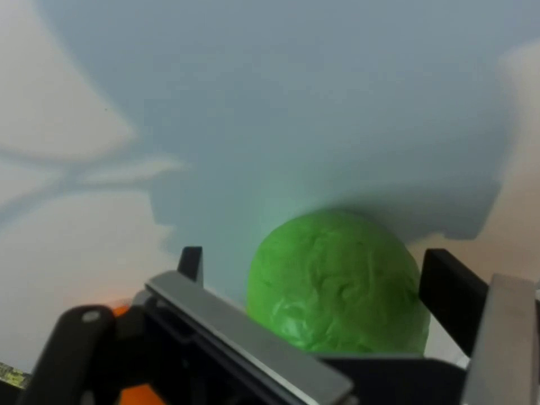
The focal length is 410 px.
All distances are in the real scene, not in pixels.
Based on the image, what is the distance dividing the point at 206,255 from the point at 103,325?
0.435ft

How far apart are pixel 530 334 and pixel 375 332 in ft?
0.192

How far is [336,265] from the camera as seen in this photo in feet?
0.523

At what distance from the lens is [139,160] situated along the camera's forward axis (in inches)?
7.34

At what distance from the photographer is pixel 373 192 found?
0.194m

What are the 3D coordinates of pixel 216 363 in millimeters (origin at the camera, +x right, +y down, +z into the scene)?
(-11, 35, 88)

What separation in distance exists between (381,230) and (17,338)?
0.905 ft

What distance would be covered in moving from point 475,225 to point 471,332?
0.083m

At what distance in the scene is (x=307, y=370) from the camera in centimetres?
7.8

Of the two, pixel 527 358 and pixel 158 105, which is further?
pixel 158 105

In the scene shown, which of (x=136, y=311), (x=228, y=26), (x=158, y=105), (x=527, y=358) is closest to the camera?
(x=527, y=358)

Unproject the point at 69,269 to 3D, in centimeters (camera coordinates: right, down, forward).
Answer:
(-12.0, 4.0, 23.8)

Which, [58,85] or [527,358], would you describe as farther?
[58,85]

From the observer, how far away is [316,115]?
16.9cm

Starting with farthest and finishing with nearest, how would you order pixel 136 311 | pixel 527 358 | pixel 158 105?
pixel 158 105 > pixel 136 311 > pixel 527 358

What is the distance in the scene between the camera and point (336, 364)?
0.300ft

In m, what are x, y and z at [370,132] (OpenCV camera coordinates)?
(0.041, -0.029, 0.173)

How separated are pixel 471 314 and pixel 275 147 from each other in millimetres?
96

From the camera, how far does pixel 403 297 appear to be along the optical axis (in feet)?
0.532

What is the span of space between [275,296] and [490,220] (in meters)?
0.113

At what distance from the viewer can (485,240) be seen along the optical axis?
0.212 metres

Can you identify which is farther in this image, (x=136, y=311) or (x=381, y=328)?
(x=381, y=328)

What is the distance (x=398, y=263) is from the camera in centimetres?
16.9
